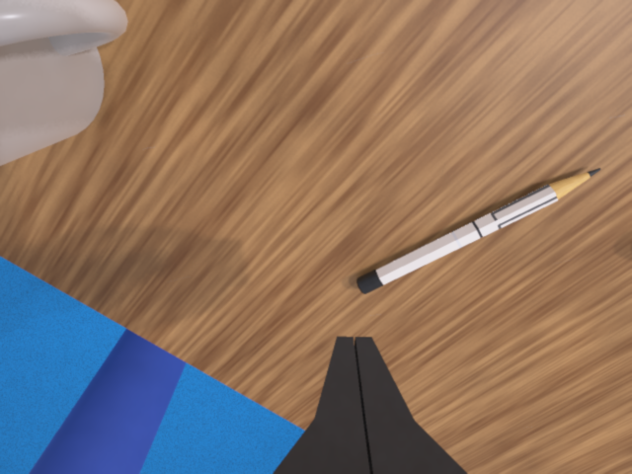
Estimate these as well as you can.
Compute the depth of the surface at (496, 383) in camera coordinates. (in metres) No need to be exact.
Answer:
Roughly 0.25 metres.
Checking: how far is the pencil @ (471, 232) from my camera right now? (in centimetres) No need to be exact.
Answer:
Roughly 19 centimetres.
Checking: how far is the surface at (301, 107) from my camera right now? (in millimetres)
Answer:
Roughly 172 millimetres.
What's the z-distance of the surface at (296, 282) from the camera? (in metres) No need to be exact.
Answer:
Roughly 0.22 metres.
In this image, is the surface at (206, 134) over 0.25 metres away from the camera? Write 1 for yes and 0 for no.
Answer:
0
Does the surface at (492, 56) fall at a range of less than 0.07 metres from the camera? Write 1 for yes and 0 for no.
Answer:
0
